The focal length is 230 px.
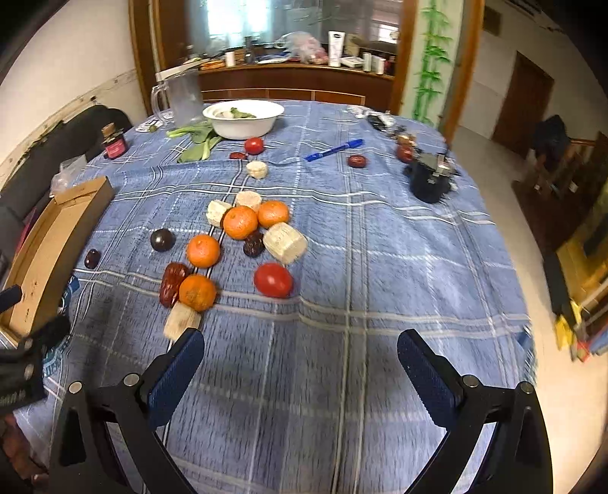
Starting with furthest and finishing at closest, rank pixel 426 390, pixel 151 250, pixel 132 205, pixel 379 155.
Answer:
1. pixel 379 155
2. pixel 132 205
3. pixel 151 250
4. pixel 426 390

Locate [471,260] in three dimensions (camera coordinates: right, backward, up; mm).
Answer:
(204, -225, 2)

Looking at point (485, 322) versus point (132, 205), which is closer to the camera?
point (485, 322)

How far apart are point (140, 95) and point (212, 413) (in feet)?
6.251

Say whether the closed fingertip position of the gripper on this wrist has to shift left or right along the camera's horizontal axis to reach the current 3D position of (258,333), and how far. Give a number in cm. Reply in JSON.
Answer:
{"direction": "left", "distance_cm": 3.5}

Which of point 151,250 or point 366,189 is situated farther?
point 366,189

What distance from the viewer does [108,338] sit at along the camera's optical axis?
165 mm

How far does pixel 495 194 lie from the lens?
1.687 metres

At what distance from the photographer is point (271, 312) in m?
0.194

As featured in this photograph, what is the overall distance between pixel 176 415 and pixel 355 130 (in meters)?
0.522

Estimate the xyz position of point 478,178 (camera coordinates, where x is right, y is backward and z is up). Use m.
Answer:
(1.915, -1.840, 0.902)

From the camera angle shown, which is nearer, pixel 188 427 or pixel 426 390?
pixel 426 390

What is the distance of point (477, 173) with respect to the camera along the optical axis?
1.891 metres

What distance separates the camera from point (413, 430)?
0.130 metres

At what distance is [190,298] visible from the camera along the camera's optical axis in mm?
174

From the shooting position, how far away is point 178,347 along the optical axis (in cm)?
8.2

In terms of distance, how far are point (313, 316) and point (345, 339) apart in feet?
0.110

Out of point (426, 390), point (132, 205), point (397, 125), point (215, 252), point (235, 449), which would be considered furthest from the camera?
point (397, 125)

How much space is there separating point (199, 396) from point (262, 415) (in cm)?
5.1

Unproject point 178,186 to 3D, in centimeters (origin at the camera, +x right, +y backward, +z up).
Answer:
(-18.1, -29.9, 11.3)

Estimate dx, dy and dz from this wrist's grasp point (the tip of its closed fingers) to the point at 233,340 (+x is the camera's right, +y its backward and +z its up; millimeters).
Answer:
(-56, -48, -27)

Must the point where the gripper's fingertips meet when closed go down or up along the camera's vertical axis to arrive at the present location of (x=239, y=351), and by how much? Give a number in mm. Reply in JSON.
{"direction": "down", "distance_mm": 35}

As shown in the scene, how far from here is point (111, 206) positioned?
0.930 feet

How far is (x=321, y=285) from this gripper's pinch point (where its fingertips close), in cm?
8.5

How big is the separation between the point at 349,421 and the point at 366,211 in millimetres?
221

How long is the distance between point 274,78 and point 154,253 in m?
0.900

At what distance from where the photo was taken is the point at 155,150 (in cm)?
38.6
